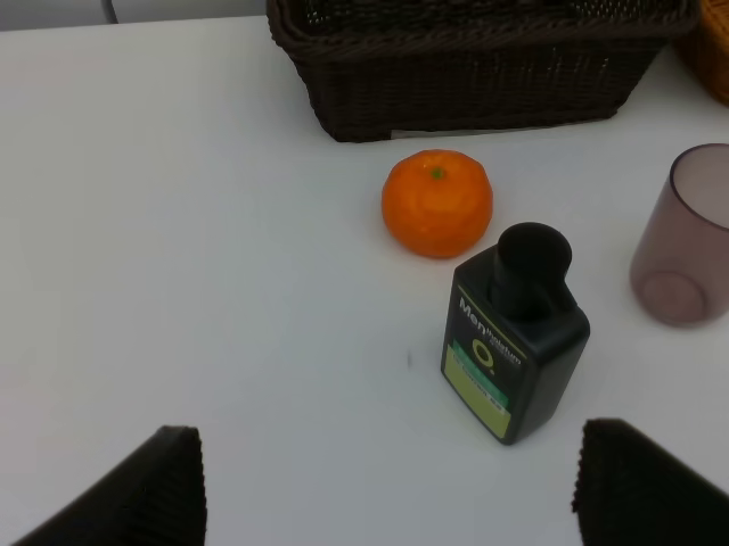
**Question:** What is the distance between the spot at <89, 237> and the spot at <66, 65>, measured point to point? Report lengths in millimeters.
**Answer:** They're about 197 millimeters apart.

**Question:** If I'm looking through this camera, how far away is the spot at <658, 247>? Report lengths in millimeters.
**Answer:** I'd estimate 399 millimeters.

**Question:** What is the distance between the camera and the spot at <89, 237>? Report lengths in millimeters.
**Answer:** Somewhere near 475 millimeters.

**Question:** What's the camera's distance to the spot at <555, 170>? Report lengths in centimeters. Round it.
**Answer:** Close to 52 centimeters.

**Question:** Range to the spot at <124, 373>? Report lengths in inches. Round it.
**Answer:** Somewhere near 16 inches.

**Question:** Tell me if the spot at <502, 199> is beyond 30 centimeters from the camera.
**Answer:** Yes

